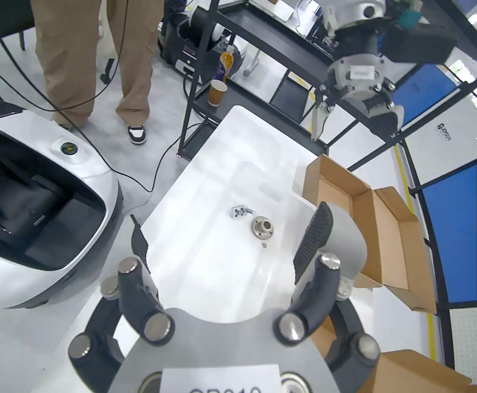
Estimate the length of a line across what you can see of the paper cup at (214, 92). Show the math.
True size ~ 10.9 cm
Edge pixels: (209, 104), (221, 81)
Size in pixels = sqrt((221 - 209)**2 + (104 - 81)**2) = 26 px
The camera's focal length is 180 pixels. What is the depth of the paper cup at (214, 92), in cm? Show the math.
Distance = focal length * true size / size in pixels = 180 * 10.9 / 26 = 75.5 cm
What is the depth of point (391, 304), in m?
1.135
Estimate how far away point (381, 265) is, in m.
0.440
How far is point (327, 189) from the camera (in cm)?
55.5
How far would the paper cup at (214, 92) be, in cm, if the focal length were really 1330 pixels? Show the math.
Distance = focal length * true size / size in pixels = 1330 * 10.9 / 26 = 557.6 cm
